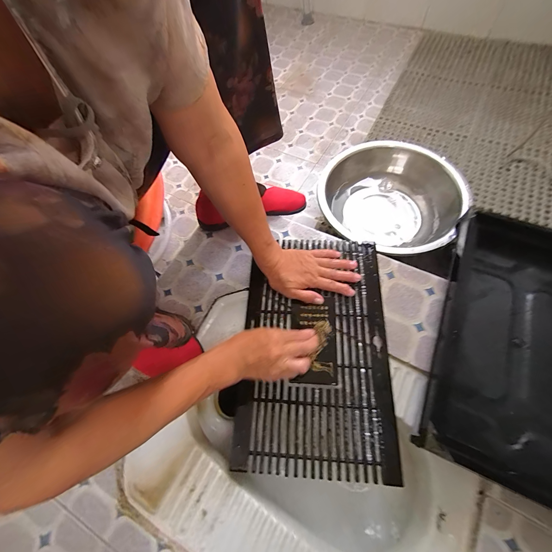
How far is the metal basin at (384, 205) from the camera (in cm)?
61.4
